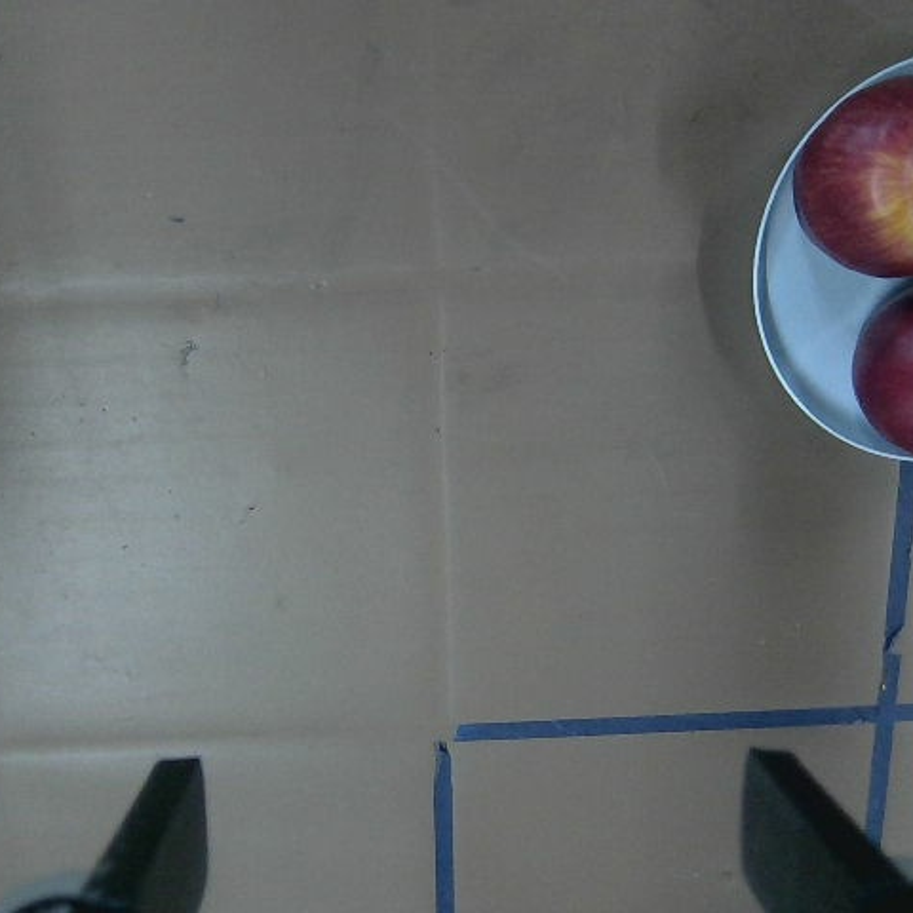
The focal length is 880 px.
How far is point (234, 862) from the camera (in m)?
0.478
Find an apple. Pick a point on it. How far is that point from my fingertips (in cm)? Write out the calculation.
Where the fingertips would meet: pixel (469, 777), depth ≈ 16.0 cm
Apple: pixel (900, 179), depth ≈ 33.3 cm
Forward = object depth - fingertip depth = 33.3 - 16.0 = 17.3 cm
Right of the fingertips ≈ 17.7 cm
Down from the fingertips ≈ -16.4 cm
Distance = sqrt(forward^2 + right^2 + down^2) = sqrt(17.3^2 + 17.7^2 + (-16.4)^2) = 29.7 cm
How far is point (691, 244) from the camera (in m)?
0.405
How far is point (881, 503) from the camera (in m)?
0.435
